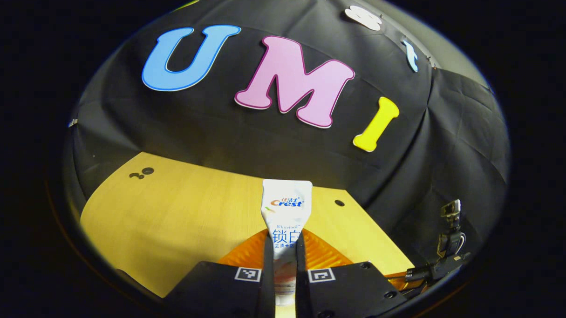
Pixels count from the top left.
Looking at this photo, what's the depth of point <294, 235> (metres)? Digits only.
0.118
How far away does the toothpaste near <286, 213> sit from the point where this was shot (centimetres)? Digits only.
13.0
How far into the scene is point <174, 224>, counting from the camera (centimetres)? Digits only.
27.6
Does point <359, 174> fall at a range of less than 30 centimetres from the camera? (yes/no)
no
